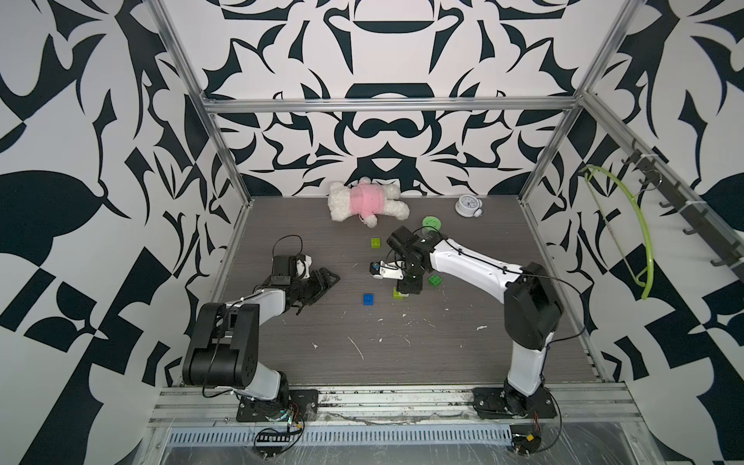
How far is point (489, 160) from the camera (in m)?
1.146
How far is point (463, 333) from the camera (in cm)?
88.1
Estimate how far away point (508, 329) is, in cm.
53.3
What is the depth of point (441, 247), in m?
0.629
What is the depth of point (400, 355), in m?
0.838
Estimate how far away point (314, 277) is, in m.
0.841
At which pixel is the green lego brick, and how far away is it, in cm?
(434, 281), 96.8 cm
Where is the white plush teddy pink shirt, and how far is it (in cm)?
(367, 200), 109.6 cm
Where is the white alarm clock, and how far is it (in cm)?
(466, 205), 115.9 cm
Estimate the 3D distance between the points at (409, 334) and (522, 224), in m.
0.677
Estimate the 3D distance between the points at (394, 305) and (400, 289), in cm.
15.8
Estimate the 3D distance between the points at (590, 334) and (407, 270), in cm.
64.5
